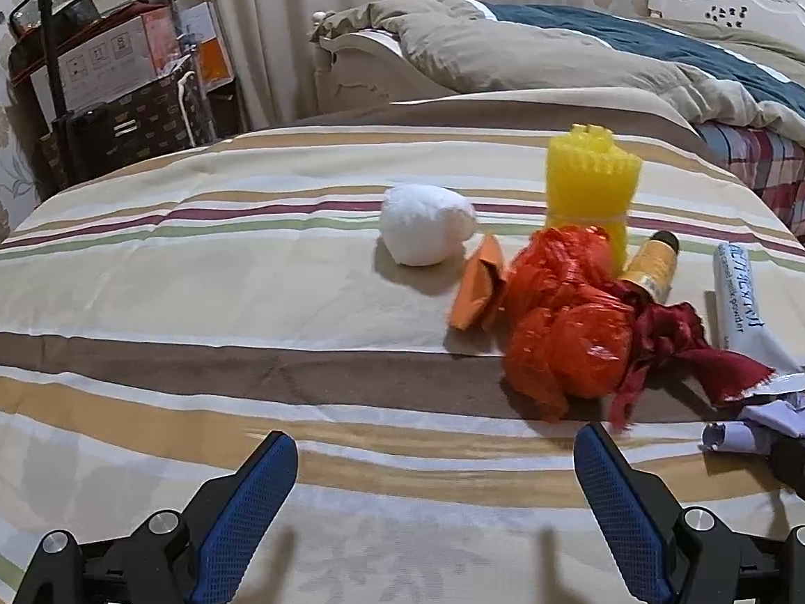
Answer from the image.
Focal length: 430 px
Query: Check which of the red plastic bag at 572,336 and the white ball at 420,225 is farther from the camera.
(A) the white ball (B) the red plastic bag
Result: A
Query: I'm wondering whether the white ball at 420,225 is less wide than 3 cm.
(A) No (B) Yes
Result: A
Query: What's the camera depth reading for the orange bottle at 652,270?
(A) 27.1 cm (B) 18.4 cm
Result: B
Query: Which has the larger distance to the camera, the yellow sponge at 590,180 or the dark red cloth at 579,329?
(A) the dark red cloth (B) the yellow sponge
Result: B
